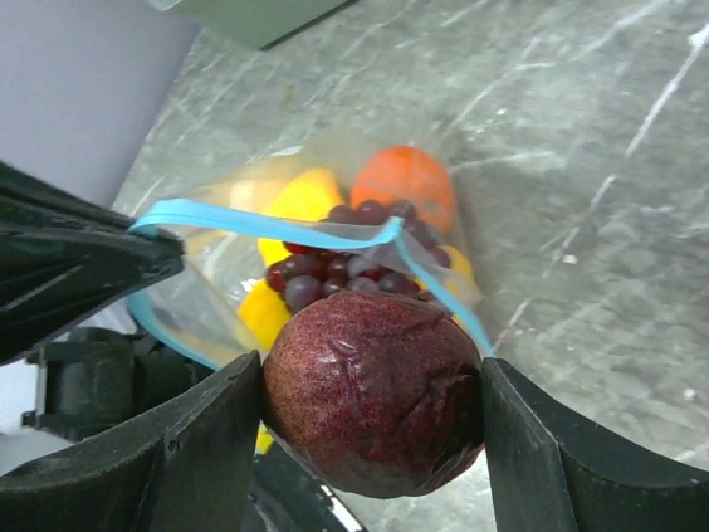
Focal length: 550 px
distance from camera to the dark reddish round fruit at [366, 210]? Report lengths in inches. From the viewpoint of this photo, the dark reddish round fruit at [366, 210] is 14.0 in away.
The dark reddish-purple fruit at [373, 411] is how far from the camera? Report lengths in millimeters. Measured from the camera, the dark reddish-purple fruit at [373, 411] is 125 mm away.
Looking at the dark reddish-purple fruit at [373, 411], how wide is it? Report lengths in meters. The breadth of the dark reddish-purple fruit at [373, 411] is about 0.053 m.
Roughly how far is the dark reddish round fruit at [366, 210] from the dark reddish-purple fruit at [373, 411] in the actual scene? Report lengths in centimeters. As the crow flies, the dark reddish round fruit at [366, 210] to the dark reddish-purple fruit at [373, 411] is 24.7 cm.
